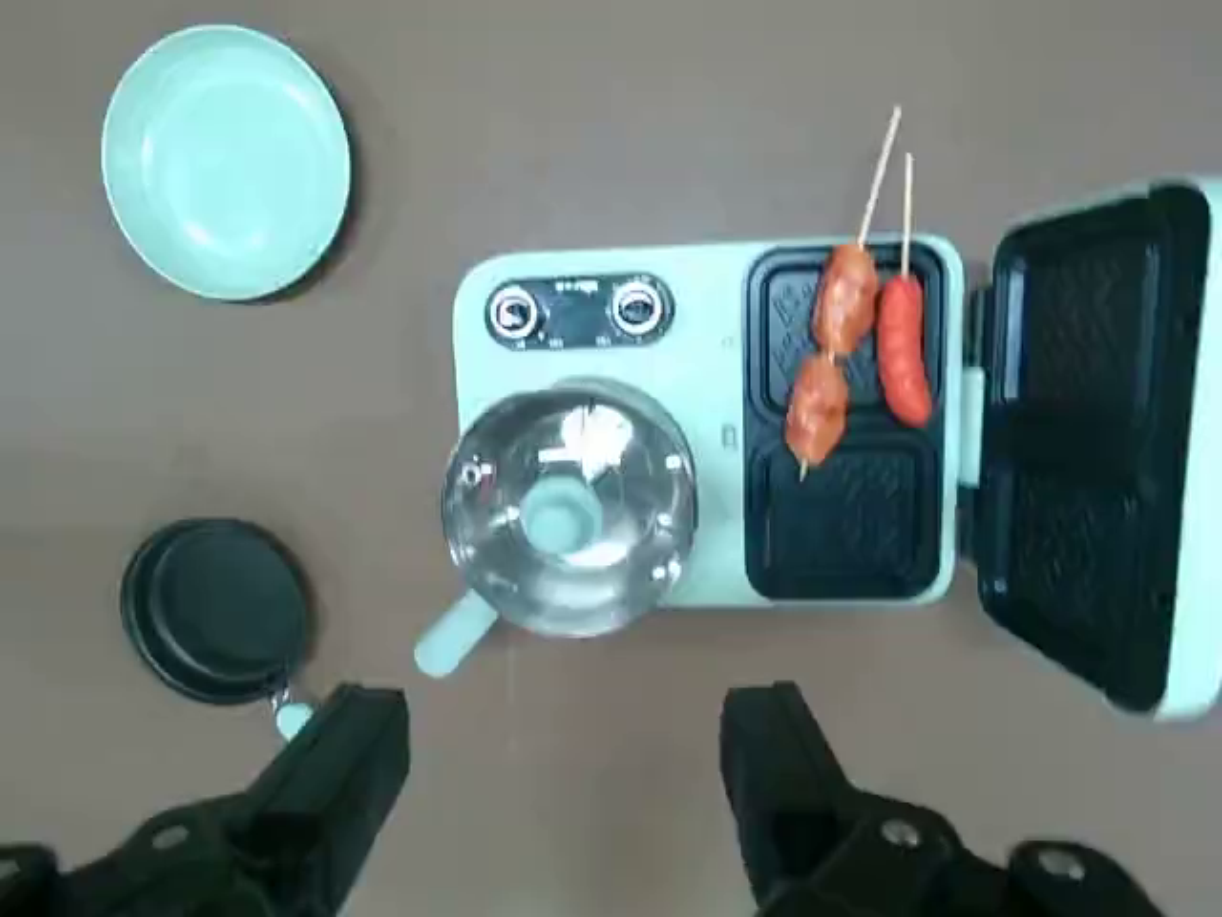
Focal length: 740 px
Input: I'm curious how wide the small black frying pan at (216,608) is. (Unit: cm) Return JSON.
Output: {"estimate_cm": 16.6}
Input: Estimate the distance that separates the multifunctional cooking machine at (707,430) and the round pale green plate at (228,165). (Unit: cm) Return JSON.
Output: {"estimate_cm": 42.5}
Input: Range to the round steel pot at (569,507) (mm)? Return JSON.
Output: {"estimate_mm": 421}
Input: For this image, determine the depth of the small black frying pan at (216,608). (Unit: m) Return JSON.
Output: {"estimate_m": 0.627}
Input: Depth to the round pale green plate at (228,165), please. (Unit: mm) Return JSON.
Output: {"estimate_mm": 571}
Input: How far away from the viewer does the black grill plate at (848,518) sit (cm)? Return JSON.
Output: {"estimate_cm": 52.2}
